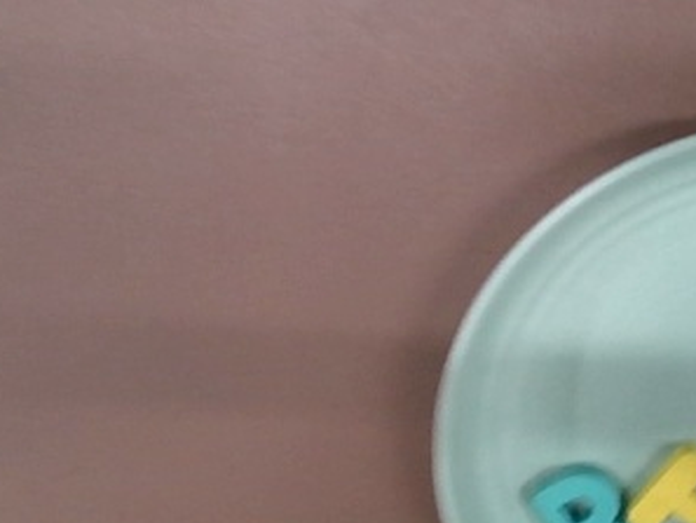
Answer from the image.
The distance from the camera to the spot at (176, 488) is 336 mm.
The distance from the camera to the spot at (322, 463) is 316 mm.
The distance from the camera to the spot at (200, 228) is 309 mm.
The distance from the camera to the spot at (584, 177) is 269 mm.
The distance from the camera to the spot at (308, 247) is 300 mm.
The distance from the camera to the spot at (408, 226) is 288 mm.
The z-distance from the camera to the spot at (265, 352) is 313 mm.
